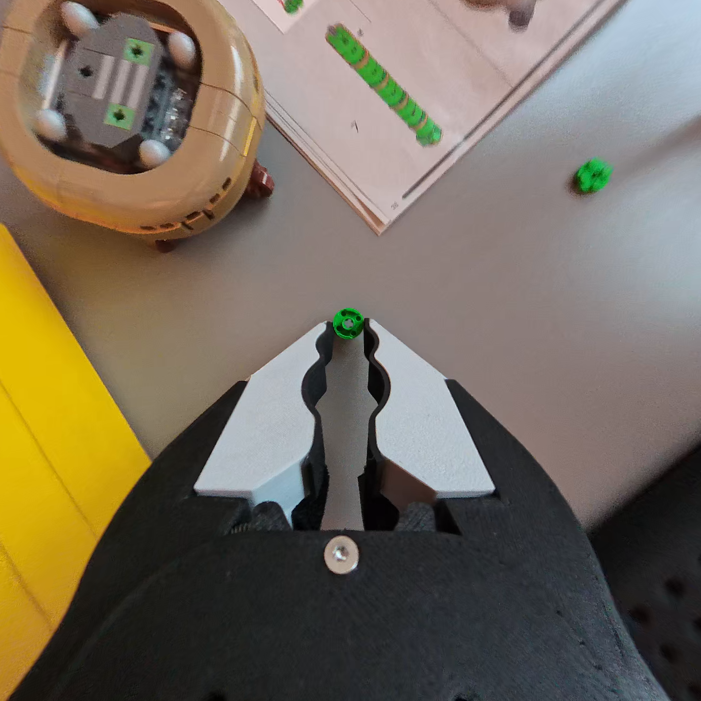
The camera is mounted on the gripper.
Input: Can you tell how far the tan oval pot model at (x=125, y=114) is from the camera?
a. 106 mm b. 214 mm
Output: a.
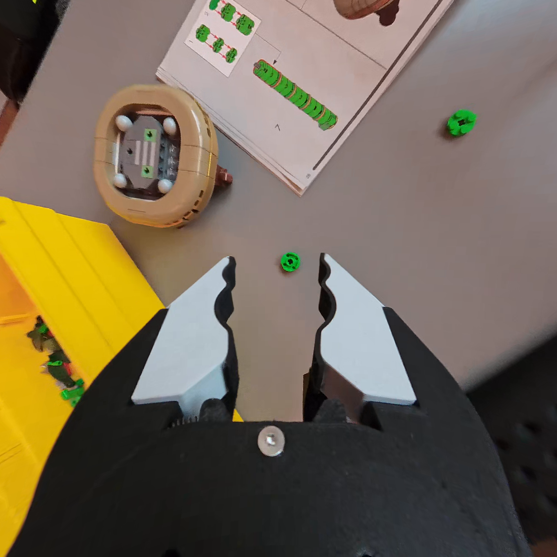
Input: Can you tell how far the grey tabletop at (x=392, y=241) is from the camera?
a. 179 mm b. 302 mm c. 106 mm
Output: a.
